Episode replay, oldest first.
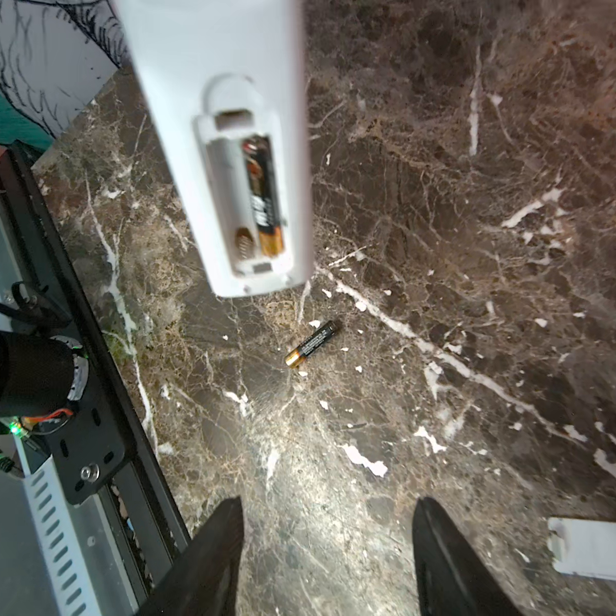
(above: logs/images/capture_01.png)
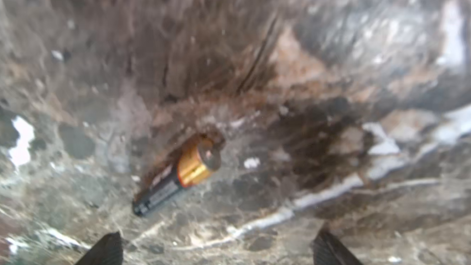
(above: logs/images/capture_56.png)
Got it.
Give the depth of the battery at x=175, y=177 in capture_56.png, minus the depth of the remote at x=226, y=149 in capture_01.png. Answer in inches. -1.4 in
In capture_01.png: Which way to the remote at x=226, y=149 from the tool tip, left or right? left
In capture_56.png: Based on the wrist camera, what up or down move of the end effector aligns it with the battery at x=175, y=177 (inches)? 1.2 in up
